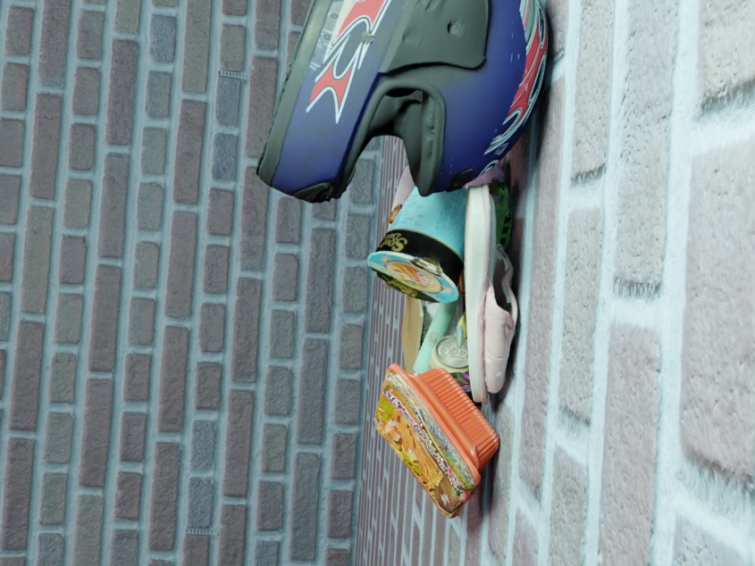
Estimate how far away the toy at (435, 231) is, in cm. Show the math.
Edge pixels: (462, 194), (462, 293)
Real span across the line of sight ~ 13.2 cm
Span in the image = 293 - 194 = 99 px
Focal length ~ 820 px
Distance = focal length * real span / span in the image = 820 * 13.2 / 99 = 109.3 cm
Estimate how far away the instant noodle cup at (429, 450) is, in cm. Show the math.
Edge pixels: (388, 368), (479, 485)
Real span across the line of sight ~ 17.4 cm
Span in the image = sqrt((479 - 388)**2 + (485 - 368)**2) = 148 px
Distance = focal length * real span / span in the image = 820 * 17.4 / 148 = 96.4 cm
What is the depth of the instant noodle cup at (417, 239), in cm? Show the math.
Edge pixels: (417, 189), (417, 299)
Real span across the line of sight ~ 12.7 cm
Span in the image = 299 - 189 = 110 px
Distance = focal length * real span / span in the image = 820 * 12.7 / 110 = 94.7 cm
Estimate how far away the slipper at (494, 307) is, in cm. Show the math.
Edge pixels: (484, 184), (496, 393)
Real span across the line of sight ~ 22.6 cm
Span in the image = sqrt((496 - 484)**2 + (393 - 184)**2) = 209 px
Distance = focal length * real span / span in the image = 820 * 22.6 / 209 = 88.7 cm
